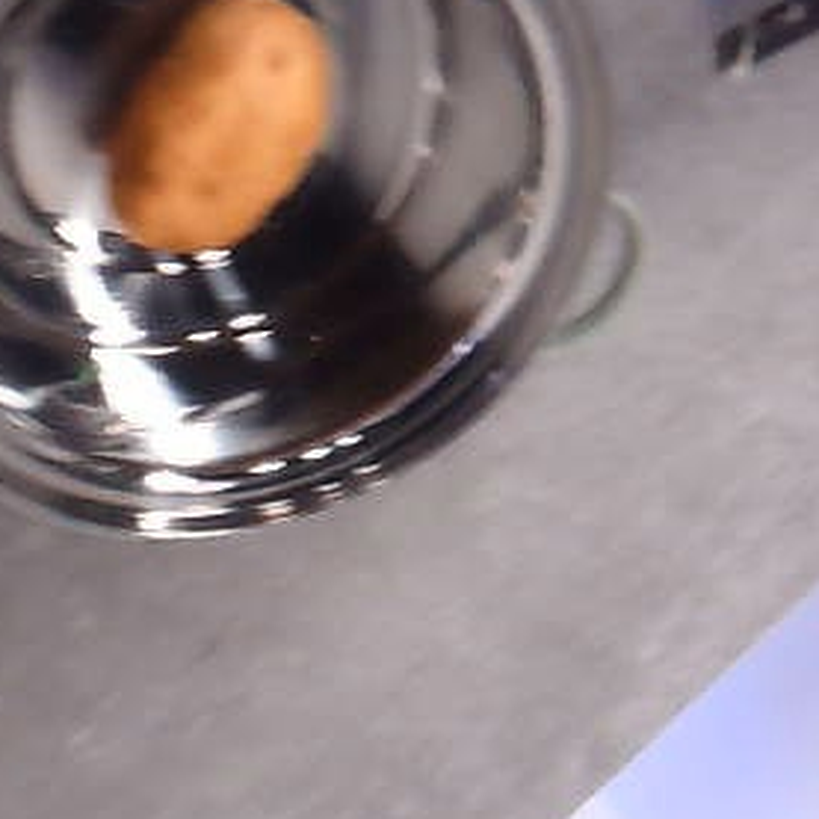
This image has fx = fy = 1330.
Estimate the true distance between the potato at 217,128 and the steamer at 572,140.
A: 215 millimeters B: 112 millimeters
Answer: B
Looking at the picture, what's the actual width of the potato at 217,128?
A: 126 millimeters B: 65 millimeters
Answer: B
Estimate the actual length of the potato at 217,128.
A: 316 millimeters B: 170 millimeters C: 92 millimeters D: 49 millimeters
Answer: C
